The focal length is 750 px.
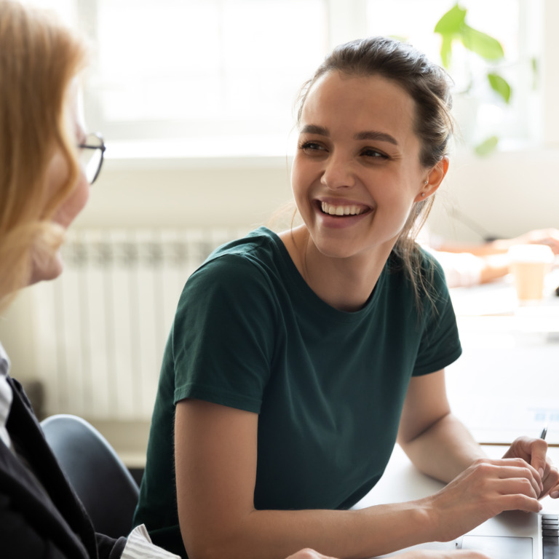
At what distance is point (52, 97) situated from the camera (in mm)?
667

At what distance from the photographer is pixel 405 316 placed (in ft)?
3.94

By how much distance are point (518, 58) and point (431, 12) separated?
1.12 ft

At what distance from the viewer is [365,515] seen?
3.06 feet

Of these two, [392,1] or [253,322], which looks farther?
[392,1]

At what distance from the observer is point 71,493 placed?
862 mm

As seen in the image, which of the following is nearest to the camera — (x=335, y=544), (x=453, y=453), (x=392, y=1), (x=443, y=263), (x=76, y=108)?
(x=76, y=108)

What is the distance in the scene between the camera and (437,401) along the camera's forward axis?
129 centimetres

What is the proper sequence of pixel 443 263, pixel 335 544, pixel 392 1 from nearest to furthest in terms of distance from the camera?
pixel 335 544
pixel 443 263
pixel 392 1

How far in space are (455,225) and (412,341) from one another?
1.33 metres

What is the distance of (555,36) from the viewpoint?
89.2 inches

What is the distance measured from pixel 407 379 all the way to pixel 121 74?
207 centimetres

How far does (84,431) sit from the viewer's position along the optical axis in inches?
46.2

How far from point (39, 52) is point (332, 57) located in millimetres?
565

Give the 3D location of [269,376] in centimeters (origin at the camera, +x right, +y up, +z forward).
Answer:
(-1, -13, 100)

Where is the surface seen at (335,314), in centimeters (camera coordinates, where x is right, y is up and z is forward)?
(8, -5, 109)

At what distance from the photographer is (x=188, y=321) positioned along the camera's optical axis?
979 millimetres

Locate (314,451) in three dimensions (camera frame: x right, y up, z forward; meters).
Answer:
(0.05, -0.24, 1.05)

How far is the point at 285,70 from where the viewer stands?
2.79 metres

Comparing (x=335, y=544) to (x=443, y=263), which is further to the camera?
(x=443, y=263)

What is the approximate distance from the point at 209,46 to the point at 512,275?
1.49 metres

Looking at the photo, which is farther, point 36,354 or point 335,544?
point 36,354

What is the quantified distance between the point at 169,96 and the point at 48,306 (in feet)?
3.00
